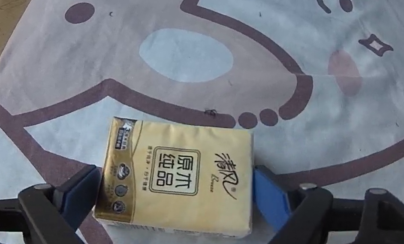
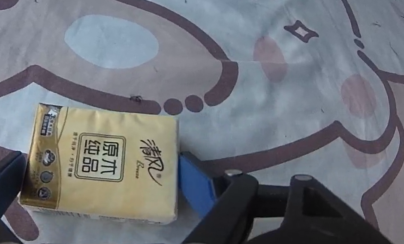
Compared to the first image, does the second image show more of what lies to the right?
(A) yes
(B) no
(A)

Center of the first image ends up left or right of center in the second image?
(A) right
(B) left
(B)

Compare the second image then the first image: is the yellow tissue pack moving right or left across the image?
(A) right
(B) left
(A)

